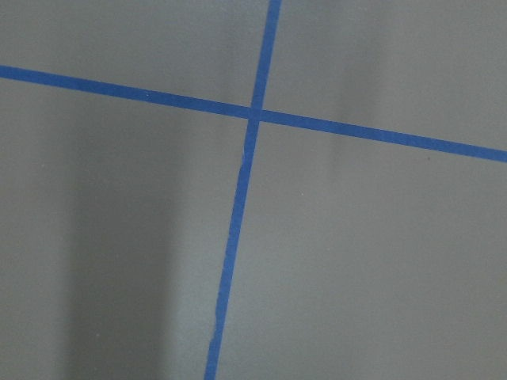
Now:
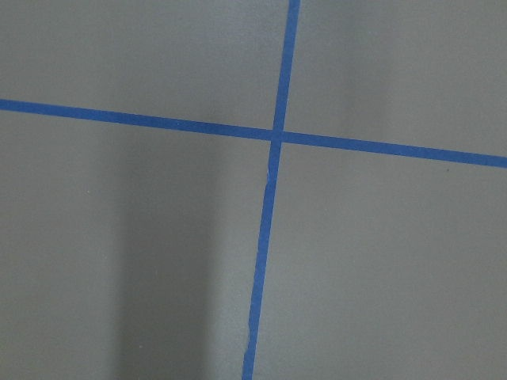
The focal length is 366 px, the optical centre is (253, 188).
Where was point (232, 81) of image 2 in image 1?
[209, 51]
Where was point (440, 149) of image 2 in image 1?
[423, 137]
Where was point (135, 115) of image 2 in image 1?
[99, 81]
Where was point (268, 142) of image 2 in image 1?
[245, 120]
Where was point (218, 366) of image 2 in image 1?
[181, 355]
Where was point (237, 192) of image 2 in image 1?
[209, 173]
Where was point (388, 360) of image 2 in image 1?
[357, 351]
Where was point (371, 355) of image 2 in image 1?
[340, 345]
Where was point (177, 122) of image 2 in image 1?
[146, 92]
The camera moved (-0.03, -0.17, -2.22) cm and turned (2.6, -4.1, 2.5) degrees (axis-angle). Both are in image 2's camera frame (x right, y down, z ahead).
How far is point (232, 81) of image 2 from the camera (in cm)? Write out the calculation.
Same point in image 1: (209, 51)
Lens distortion: small
Without the rotation = (209, 51) rotated by (-2.6, 4.1, -2.5) degrees = (230, 72)
Disparity in y = 72 - 81 = -9 px, too small to triangulate
Estimated depth ≈ 33.8 cm
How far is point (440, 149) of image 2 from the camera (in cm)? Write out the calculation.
Same point in image 1: (423, 137)
Lens distortion: small
Without the rotation = (423, 137) rotated by (-2.6, 4.1, -2.5) degrees = (453, 144)
Disparity in x = 453 - 440 = 13 px
Pixels from centre = 453 - 253 = 200 px
Depth = (focal length · move right - pixels from centre · move ahead) / disparity = (366 · (-0.03) - 200 · (-2.22)) / 13 = (-10.98 - (-444)) / 13 = 433.02 / 13 = 33.3 cm
